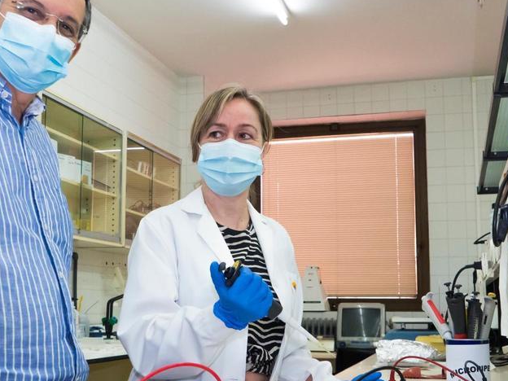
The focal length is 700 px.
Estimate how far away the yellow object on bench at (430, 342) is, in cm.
307.5
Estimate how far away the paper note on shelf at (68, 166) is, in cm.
370.5
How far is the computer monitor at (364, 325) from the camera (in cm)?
421.1
